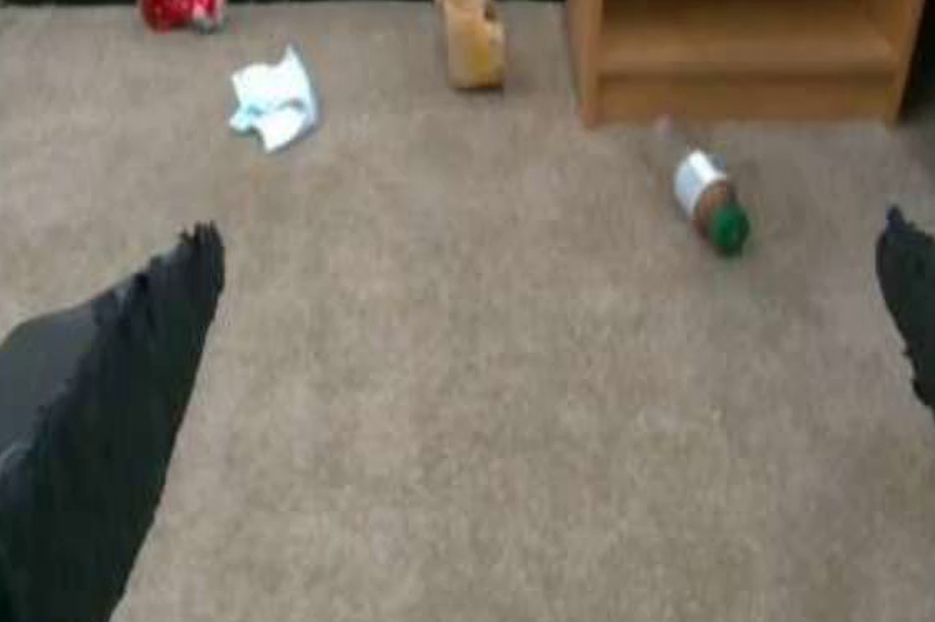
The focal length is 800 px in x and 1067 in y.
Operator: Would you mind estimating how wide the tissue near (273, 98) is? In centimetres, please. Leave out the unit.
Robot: 11.0
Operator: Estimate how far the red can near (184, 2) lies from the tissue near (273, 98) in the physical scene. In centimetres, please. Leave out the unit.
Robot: 26.0
